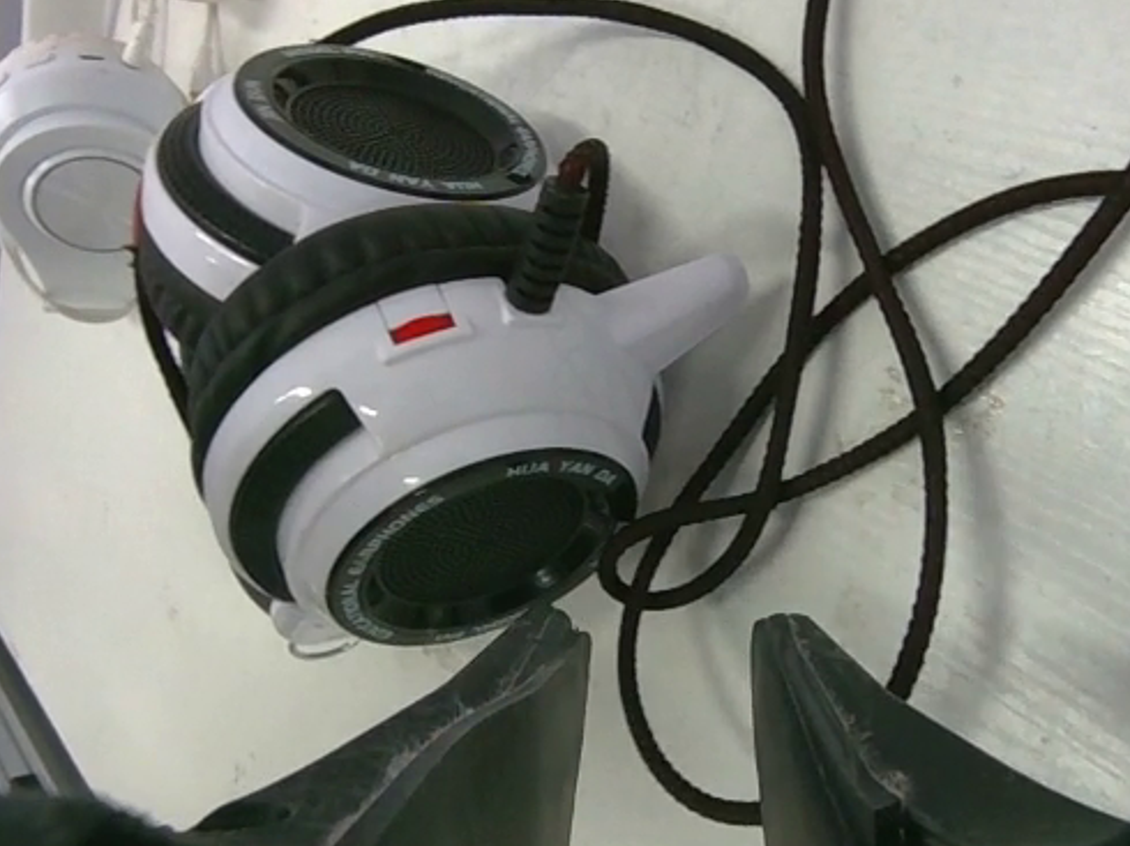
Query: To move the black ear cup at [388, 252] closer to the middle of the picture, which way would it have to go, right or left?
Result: right
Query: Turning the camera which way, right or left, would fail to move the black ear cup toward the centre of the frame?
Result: right
